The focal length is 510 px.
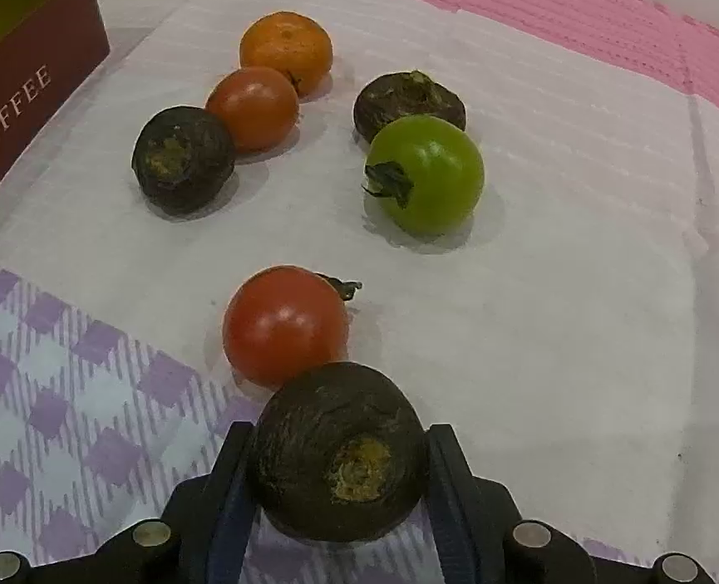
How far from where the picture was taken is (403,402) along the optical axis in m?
0.112

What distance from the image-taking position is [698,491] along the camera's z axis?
0.120 metres

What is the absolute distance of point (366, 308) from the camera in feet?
0.493

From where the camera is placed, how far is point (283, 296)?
0.120 metres

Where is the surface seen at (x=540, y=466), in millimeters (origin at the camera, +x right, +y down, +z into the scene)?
(49, 46, 126)

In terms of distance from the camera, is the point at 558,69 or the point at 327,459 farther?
the point at 558,69

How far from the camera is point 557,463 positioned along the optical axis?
0.126 meters

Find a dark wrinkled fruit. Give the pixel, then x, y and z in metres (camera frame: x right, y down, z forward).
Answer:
(337,452), at (-0.004, 0.032, 0.101)

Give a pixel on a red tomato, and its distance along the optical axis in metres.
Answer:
[285, 327], 0.117 metres

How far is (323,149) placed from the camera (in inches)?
7.41

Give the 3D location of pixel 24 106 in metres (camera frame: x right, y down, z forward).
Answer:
(-0.148, -0.084, 0.182)

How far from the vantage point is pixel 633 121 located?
21.2 centimetres

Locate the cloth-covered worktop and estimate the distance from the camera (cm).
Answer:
[587, 257], 16.5 cm

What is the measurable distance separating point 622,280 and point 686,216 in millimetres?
56

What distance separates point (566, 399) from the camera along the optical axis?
5.37 inches

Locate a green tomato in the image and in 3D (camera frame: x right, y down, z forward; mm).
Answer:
(427, 174), at (20, -34, 144)

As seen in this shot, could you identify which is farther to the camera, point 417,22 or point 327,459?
point 417,22

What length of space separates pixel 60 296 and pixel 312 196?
9.2cm

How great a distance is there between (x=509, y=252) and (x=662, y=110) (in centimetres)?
14.5

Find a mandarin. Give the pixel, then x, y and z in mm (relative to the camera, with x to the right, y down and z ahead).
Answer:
(285, 51), at (-28, -95, 186)

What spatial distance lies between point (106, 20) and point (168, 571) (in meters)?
0.313

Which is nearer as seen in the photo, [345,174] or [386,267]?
[386,267]
